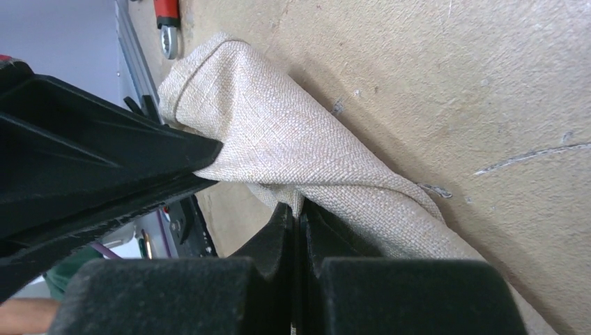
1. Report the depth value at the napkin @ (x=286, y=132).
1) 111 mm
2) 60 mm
1
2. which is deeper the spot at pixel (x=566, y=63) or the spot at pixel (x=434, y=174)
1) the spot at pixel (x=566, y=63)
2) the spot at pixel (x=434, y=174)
2
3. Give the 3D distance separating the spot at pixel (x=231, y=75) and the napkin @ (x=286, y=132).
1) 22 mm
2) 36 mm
2
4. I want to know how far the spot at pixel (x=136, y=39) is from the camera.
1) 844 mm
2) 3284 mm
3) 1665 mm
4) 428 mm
4
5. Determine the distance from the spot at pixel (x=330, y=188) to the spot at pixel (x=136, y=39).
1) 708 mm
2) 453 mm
2
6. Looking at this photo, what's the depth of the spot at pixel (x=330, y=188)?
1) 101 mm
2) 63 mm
1
